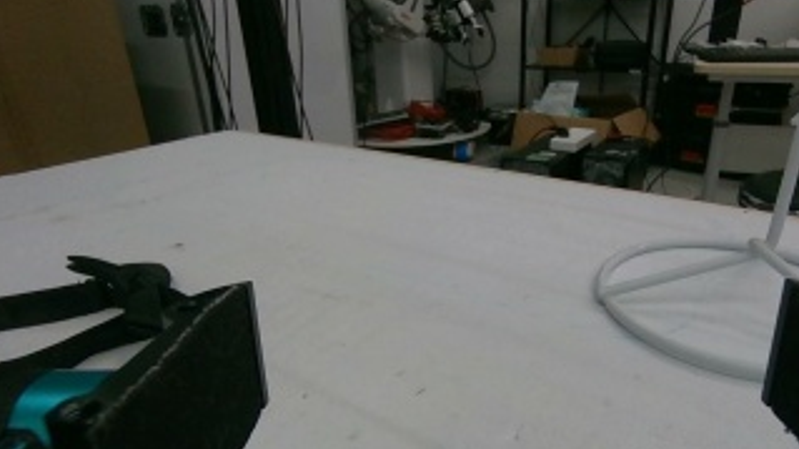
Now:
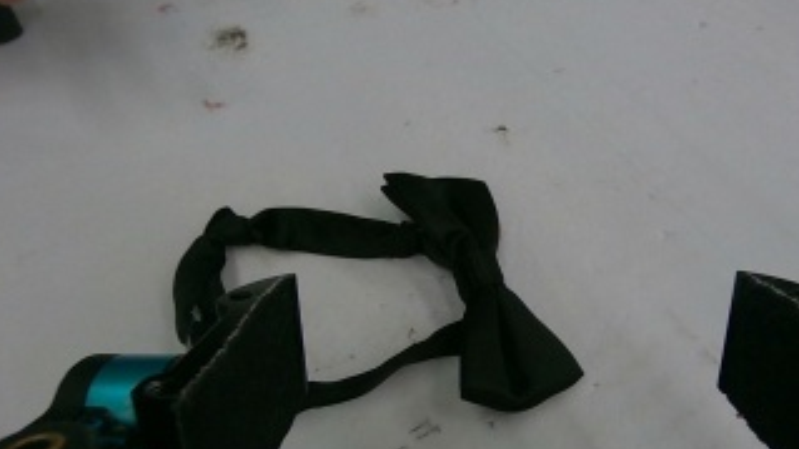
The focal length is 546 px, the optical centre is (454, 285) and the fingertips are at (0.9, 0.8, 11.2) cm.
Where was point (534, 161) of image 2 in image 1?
[203, 252]
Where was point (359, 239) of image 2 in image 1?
[52, 306]
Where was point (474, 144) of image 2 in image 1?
[157, 255]
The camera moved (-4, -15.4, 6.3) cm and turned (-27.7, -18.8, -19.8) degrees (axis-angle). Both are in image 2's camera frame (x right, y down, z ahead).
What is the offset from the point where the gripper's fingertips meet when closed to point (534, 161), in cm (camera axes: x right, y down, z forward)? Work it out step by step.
Match in image 1: (203, 252)
Lens distortion: small
Without the rotation = (203, 252) rotated by (27.7, 18.8, 19.8) degrees = (447, -91)
Disparity in y = -91 - 161 = -252 px
Pixels from centre = -91 - 285 = -376 px
Depth = (focal length * move down - pixels from centre * move ahead) / disparity = (546 * (-15.4) - (-376) * 6.3) / (-252) = (-8408.4 - (-2368.8)) / (-252) = -6039.6 / (-252) = 24.0 cm
Right of the camera = (x - centre x) * depth / focal length = (534 - 454) * 24.0 / 546 = 3.5 cm
Down from the camera = (y - centre y) * depth / focal length = (161 - 285) * 24.0 / 546 = -5.5 cm
Offset = (right, down, depth) - fingertips = (3.5, -5.5, 24.0) - (0.9, 0.8, 11.2) = (2.6, -6.3, 12.8) cm
Between the fingers? no
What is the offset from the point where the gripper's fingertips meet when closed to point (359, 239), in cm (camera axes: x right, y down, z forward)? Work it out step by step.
Match in image 1: (52, 306)
Lens distortion: small
Without the rotation = (52, 306) rotated by (27.7, 18.8, 19.8) degrees = (303, -64)
Disparity in y = -64 - 239 = -303 px
Pixels from centre = -64 - 285 = -349 px
Depth = (focal length * move down - pixels from centre * move ahead) / disparity = (546 * (-15.4) - (-349) * 6.3) / (-303) = (-8408.4 - (-2198.7)) / (-303) = -6209.7 / (-303) = 20.5 cm
Right of the camera = (x - centre x) * depth / focal length = (359 - 454) * 20.5 / 546 = -3.6 cm
Down from the camera = (y - centre y) * depth / focal length = (239 - 285) * 20.5 / 546 = -1.7 cm
Offset = (right, down, depth) - fingertips = (-3.6, -1.7, 20.5) - (0.9, 0.8, 11.2) = (-4.5, -2.5, 9.3) cm
Between the fingers? no
